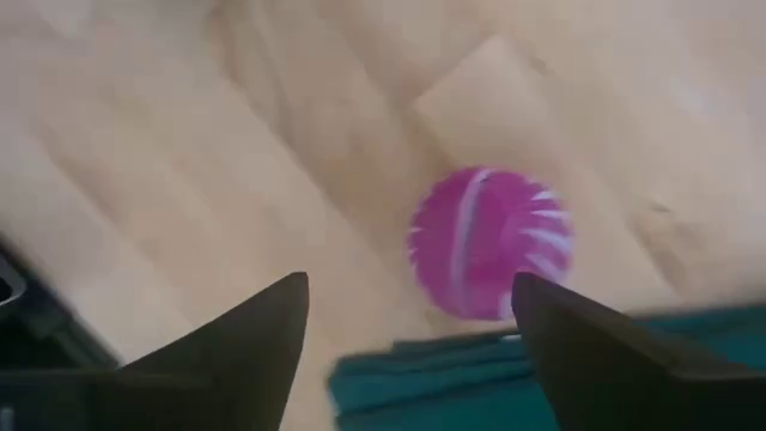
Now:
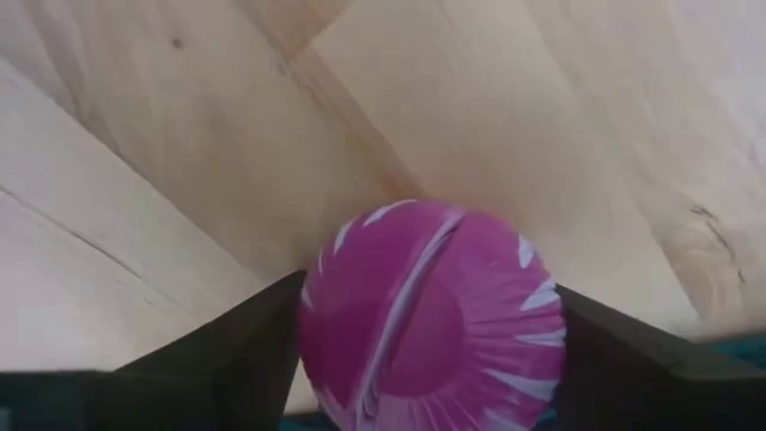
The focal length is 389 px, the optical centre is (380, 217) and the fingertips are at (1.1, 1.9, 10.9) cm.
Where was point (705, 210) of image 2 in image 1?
[664, 209]
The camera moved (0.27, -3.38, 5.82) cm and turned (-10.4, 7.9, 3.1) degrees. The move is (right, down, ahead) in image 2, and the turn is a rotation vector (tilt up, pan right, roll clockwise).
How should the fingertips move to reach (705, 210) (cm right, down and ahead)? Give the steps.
In image 1: (664, 209)
Lens distortion: small
With the camera's turn undone = (664, 209) rotated by (10.4, -7.9, -3.1) degrees = (591, 128)
Disparity in x = 591 - 705 = -114 px
Pixels from centre = 591 - 380 = 211 px
Depth = (focal length * move right - pixels from centre * move ahead) / disparity = (389 * 0.27 - 211 * 5.82) / (-114) = (105.03 - 1228.02) / (-114) = -1122.99 / (-114) = 9.9 cm
Right of the camera = (x - centre x) * depth / focal length = (705 - 380) * 9.9 / 389 = 8.3 cm
Down from the camera = (y - centre y) * depth / focal length = (210 - 217) * 9.9 / 389 = -0.2 cm
Offset = (right, down, depth) - fingertips = (8.3, -0.2, 9.9) - (1.1, 1.9, 10.9) = (7.2, -2.1, -1.0) cm
Between the fingers? no
